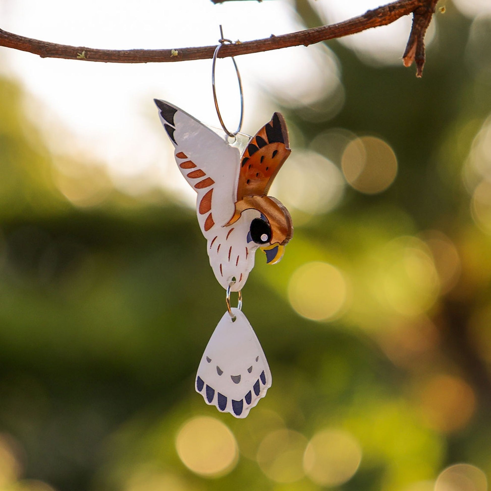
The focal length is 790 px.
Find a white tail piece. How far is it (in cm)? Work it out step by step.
Pixel: (233, 367)
Edges: (232, 415), (234, 309)
Span in pixels = sqrt((234 - 232)**2 + (415 - 309)**2) = 106 px
Real span ~ 2.3 cm
Distance from the camera = focal length * real span / span in pixels = 790 * 2.3 / 106 = 17.1 cm
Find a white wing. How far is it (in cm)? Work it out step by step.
Pixel: (203, 165)
Edges: (167, 102), (227, 221)
Span in pixels = sqrt((227 - 167)**2 + (221 - 102)**2) = 133 px
Real span ~ 2.9 cm
Distance from the camera = focal length * real span / span in pixels = 790 * 2.9 / 133 = 17.2 cm
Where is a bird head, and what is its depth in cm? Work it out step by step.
Pixel: (266, 225)
Edges: (249, 196), (282, 256)
Span in pixels = sqrt((282 - 249)**2 + (256 - 196)**2) = 68 px
Real span ~ 1.5 cm
Distance from the camera = focal length * real span / span in pixels = 790 * 1.5 / 68 = 17.4 cm
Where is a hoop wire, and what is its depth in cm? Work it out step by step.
Pixel: (214, 89)
Edges: (220, 25), (232, 137)
Span in pixels = sqrt((232 - 220)**2 + (137 - 25)**2) = 113 px
Real span ~ 2.4 cm
Distance from the camera = focal length * real span / span in pixels = 790 * 2.4 / 113 = 16.8 cm
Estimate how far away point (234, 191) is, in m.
0.172
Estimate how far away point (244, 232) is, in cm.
17.6
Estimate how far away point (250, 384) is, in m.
0.173
